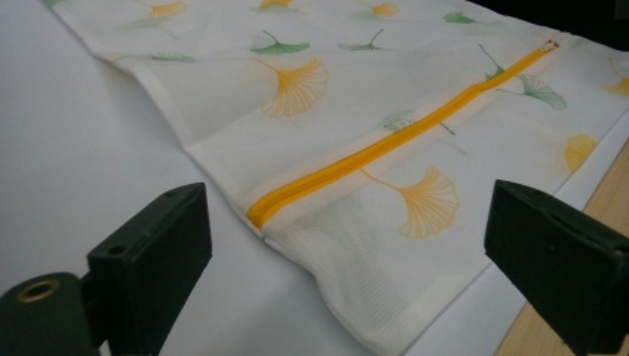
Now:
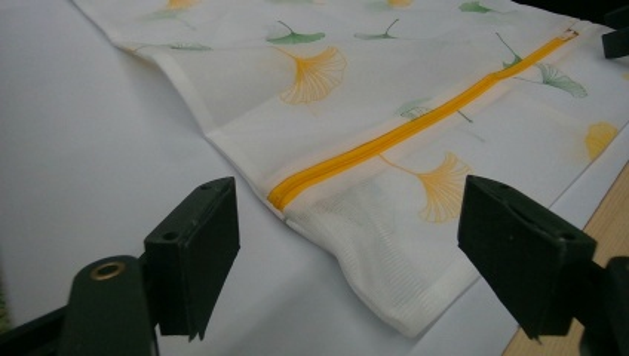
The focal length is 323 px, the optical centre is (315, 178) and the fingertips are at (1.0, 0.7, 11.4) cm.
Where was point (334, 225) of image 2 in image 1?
[313, 243]
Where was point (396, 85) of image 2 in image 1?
[379, 97]
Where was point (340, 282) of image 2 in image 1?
[318, 303]
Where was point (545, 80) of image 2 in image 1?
[526, 92]
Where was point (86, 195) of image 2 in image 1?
[57, 213]
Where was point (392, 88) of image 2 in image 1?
[375, 100]
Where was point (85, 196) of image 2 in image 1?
[55, 214]
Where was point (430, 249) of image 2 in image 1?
[410, 267]
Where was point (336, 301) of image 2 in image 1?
[313, 322]
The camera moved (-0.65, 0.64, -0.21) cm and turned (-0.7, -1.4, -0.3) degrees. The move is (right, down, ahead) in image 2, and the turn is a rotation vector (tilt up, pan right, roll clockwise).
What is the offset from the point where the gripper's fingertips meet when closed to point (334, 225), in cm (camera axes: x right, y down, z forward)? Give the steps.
Match in image 1: (313, 243)
Lens distortion: small
Without the rotation = (313, 243) rotated by (0.7, 1.4, 0.3) degrees = (321, 239)
Disparity in y = 239 − 225 = 14 px
Pixels from centre = 239 − 178 = 61 px
Depth = (focal length × move down − pixels from centre × move ahead) / disparity = (323 × 0.64 − 61 × (-0.21)) / 14 = (206.72 − (-12.81)) / 14 = 219.53 / 14 = 15.7 cm
Right of the camera = (x − centre x) × depth / focal length = (334 − 315) × 15.7 / 323 = 0.9 cm
Down from the camera = (y − centre y) × depth / focal length = (225 − 178) × 15.7 / 323 = 2.3 cm
From the fingertips = (right, down, depth) − fingertips = (0.9, 2.3, 15.7) − (1.0, 0.7, 11.4) = (-0.1, 1.6, 4.3) cm
Would the fingertips close on that exact spot? no
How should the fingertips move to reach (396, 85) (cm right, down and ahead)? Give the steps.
Match in image 1: (379, 97)
Lens distortion: small
Without the rotation = (379, 97) rotated by (0.7, 1.4, 0.3) degrees = (388, 93)
Disparity in x = 388 − 396 = -8 px, too small to triangulate
Depth by eye ≈ 24.8 cm
Right of the camera = (x − centre x) × depth / focal length = (396 − 315) × 24.8 / 323 = 6.2 cm
Down from the camera = (y − centre y) × depth / focal length = (85 − 178) × 24.8 / 323 = -7.1 cm
From the fingertips = (right, down, depth) − fingertips = (6.2, -7.1, 24.8) − (1.0, 0.7, 11.4) = (5.2, -7.8, 13.4) cm
Would the fingertips close on that exact spot? no
